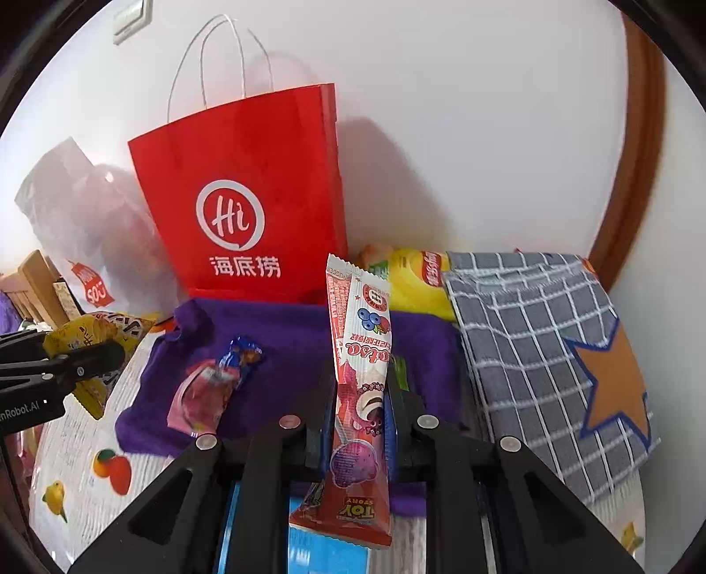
> Is it the yellow chip bag at (415, 283) or the surface at (361, 498) that's closer to the camera?
The surface at (361, 498)
> How far is the surface at (484, 453) from me, looking through this camera?
0.06 m
> So how far is the yellow chip bag at (415, 283) from the folded checked cloth at (543, 345)?
0.18 m
> What's the distance from my viewpoint to the long pink snack stick at (360, 380)?
0.10 m
> Who's farther from the camera here, the pink candy at (208, 389) or the folded checked cloth at (543, 345)?
The folded checked cloth
> Determine the distance from the pink candy at (208, 389) to the long pink snack stick at (360, 380).
0.20 m
> Between the surface at (234, 415) and the purple cloth at (287, 336), how much farther out is the latter?
0.08 m
> What's the distance to the surface at (264, 284) from the camera position?
0.31 m
